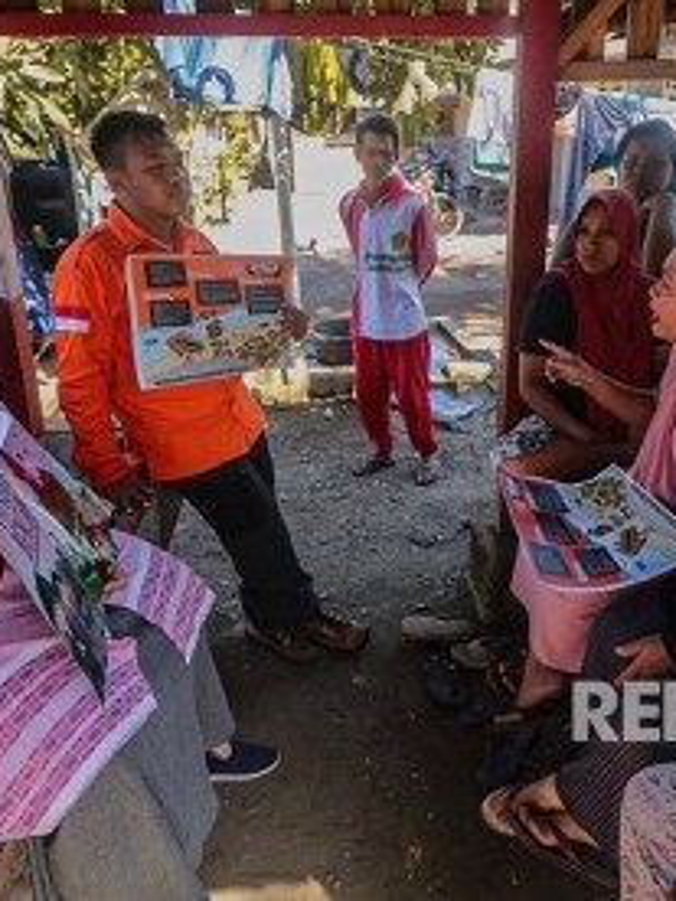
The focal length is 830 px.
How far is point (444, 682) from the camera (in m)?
3.018
